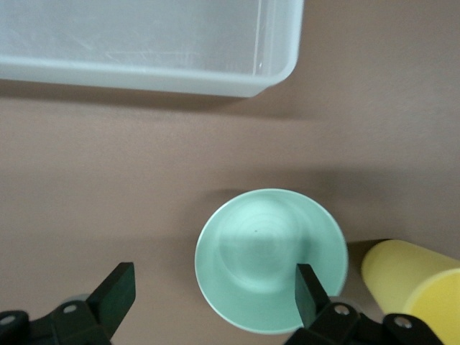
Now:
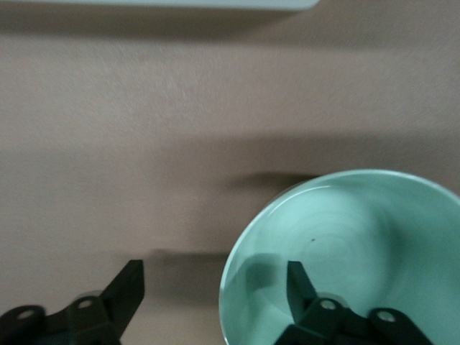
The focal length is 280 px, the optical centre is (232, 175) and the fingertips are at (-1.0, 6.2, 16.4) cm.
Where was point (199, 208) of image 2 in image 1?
[186, 210]
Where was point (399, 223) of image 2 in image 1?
[305, 221]
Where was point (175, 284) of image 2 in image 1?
[167, 257]
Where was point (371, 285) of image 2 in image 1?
[292, 261]
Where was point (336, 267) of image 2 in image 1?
[270, 248]
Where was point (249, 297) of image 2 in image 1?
[214, 265]
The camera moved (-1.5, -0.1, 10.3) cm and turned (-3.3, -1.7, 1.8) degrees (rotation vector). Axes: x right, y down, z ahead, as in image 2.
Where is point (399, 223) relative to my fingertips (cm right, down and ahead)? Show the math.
Match in image 1: (305, 221)
Lens distortion: small
Without the rotation = (305, 221) rotated by (3.3, 1.7, -1.8) degrees = (315, 202)
Parallax in x = 315 - 399 = -84 px
Pixels from centre = 315 - 232 = 83 px
Depth = (focal length · move right - pixels from centre · move ahead) / parallax = (280 · (-1.5) - 83 · 10.3) / (-84) = (-420 - 854.9) / (-84) = -1274.9 / (-84) = 15.2 cm
Right of the camera = (x - centre x) · depth / focal length = (399 - 232) · 15.2 / 280 = 9.1 cm
Down from the camera = (y - centre y) · depth / focal length = (223 - 175) · 15.2 / 280 = 2.6 cm
Offset = (right, down, depth) - fingertips = (9.1, 2.6, 15.2) - (-1.0, 6.2, 16.4) = (10.1, -3.6, -1.2) cm
Would closing now pinch that exact spot? no
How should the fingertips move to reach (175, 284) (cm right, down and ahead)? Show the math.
Match in image 1: (167, 257)
Lens distortion: small
Without the rotation = (167, 257) rotated by (3.3, 1.7, -1.8) degrees = (179, 241)
Parallax in y = 241 - 284 = -43 px
Pixels from centre = 241 - 175 = 66 px
Depth = (focal length · move down - pixels from centre · move ahead) / parallax = (280 · (-0.1) - 66 · 10.3) / (-43) = (-28 - 679.8) / (-43) = -707.8 / (-43) = 16.5 cm
Right of the camera = (x - centre x) · depth / focal length = (175 - 232) · 16.5 / 280 = -3.4 cm
Down from the camera = (y - centre y) · depth / focal length = (284 - 175) · 16.5 / 280 = 6.4 cm
Offset = (right, down, depth) - fingertips = (-3.4, 6.4, 16.5) - (-1.0, 6.2, 16.4) = (-2.4, 0.2, 0.1) cm
Would closing now pinch that exact spot? maybe
